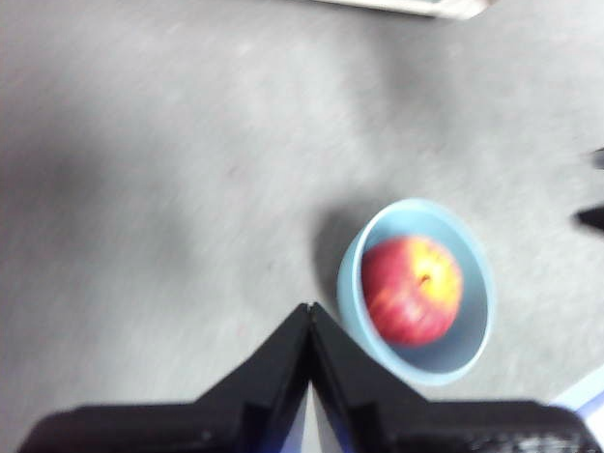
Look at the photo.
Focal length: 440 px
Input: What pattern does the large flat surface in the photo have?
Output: Mottled, with paler patches
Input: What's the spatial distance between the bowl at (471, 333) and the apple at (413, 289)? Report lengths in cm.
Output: Roughly 6.8 cm.
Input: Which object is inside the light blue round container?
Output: A red and yellow apple is inside the container.
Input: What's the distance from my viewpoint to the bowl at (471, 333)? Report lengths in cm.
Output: Roughly 31.3 cm.
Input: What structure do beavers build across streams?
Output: A dam
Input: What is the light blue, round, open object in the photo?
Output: A bowl
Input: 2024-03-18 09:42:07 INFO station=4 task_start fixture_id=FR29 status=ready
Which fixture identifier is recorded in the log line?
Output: The recorded fixture identifier is FR29.
